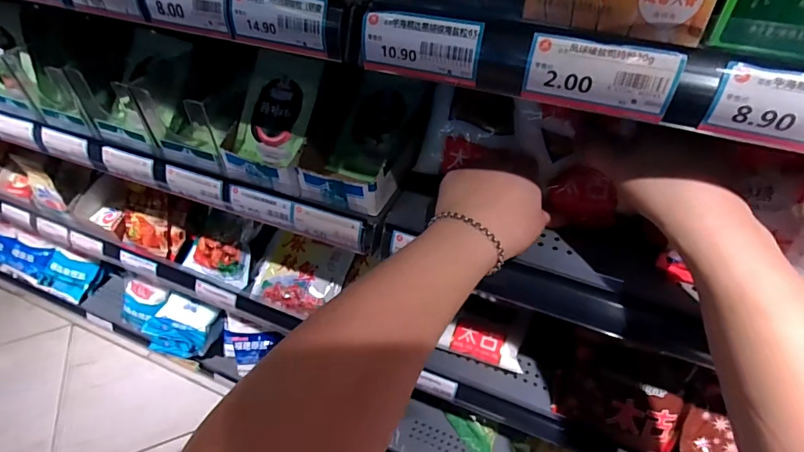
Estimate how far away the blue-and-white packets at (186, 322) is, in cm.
83.3
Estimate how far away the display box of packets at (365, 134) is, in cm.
45.0
